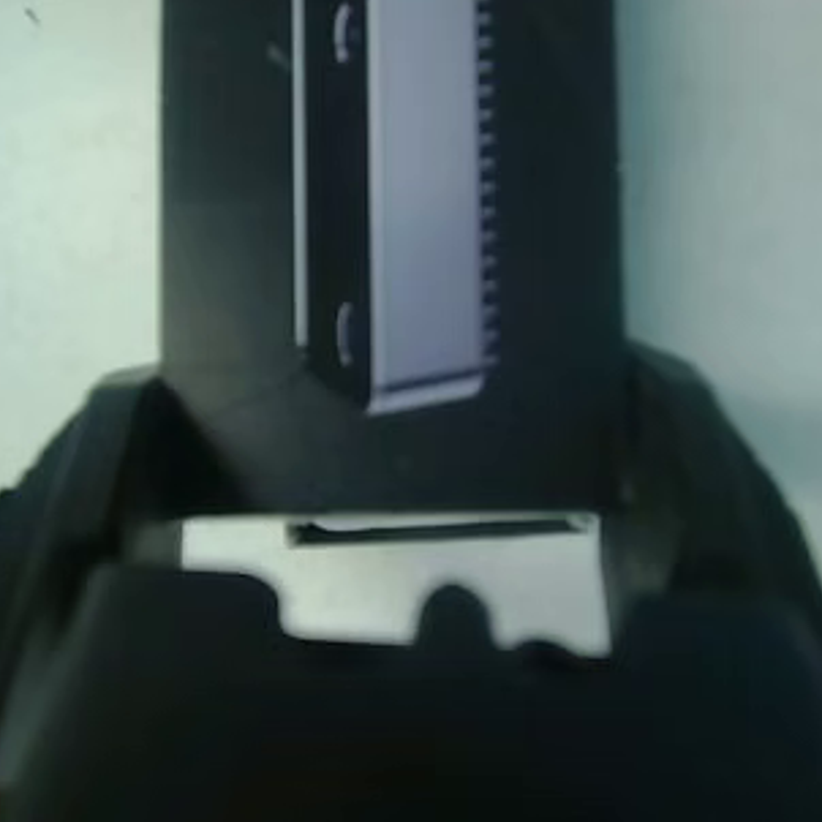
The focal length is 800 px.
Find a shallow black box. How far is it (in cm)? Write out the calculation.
Position in the image: (396, 262)
Opposite edges: (164, 146), (616, 146)
Size in the image = 616 − 164 = 452 px
Physical size ≈ 5.8 cm
Distance = focal length × physical size / size in the image = 800 × 5.8 / 452 = 10.3 cm
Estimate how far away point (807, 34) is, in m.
0.131
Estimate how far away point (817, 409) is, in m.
0.139
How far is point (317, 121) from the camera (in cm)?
10.2
